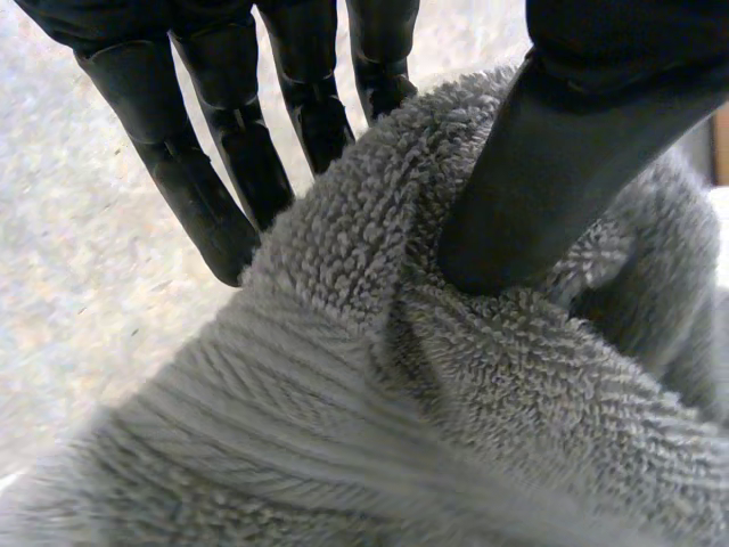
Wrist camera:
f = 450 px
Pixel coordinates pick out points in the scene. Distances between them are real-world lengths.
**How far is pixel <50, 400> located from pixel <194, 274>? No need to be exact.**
9 in

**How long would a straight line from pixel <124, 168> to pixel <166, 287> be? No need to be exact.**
6 in

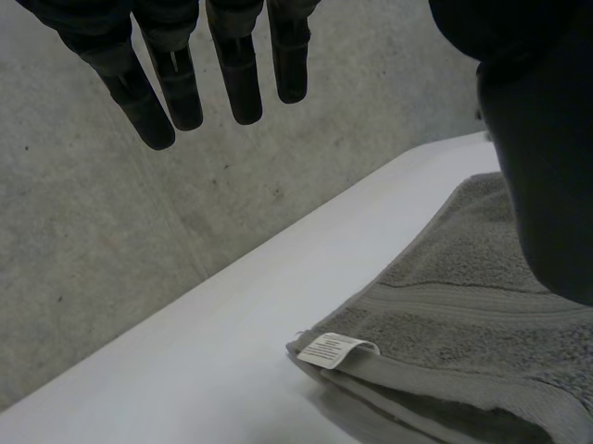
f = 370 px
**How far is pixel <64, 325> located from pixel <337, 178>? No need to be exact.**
24 in

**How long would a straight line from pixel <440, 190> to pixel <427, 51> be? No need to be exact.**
25 in

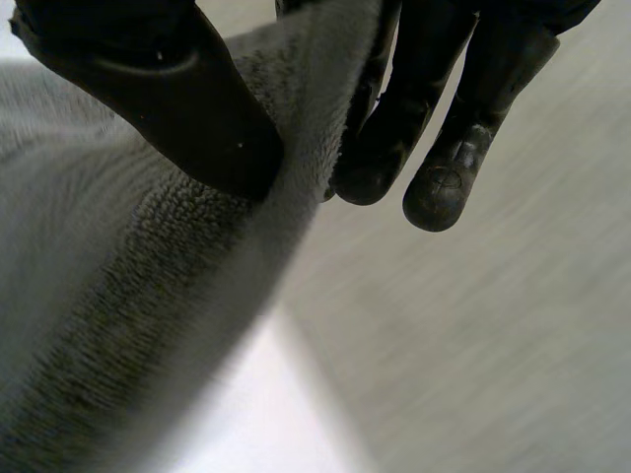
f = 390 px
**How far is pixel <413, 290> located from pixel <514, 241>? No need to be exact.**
6 in

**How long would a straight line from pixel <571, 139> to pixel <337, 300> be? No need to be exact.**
16 in

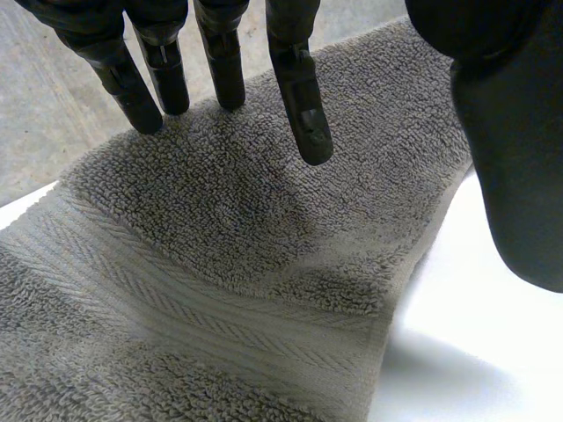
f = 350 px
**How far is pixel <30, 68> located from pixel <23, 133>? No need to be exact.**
4 in

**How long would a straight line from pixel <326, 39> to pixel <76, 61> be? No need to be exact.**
25 in

